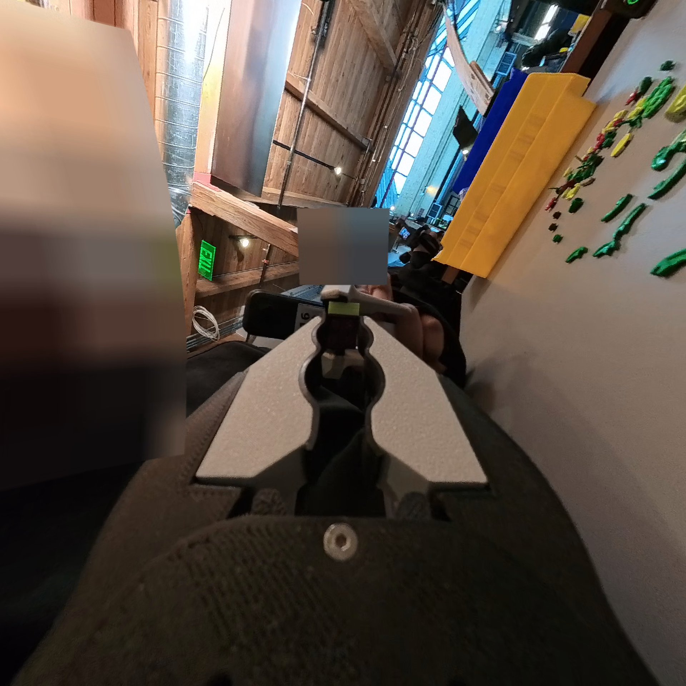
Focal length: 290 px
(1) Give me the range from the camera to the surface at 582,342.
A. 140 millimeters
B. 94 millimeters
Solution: A
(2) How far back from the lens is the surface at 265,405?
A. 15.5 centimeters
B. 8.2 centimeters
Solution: B
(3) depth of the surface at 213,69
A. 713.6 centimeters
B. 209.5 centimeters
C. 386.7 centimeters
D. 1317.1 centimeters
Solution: B
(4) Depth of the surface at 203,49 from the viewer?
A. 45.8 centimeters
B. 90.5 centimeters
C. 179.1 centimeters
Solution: C
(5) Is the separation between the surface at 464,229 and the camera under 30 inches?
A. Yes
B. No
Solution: A
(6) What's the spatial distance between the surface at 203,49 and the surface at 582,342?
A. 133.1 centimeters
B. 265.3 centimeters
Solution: B
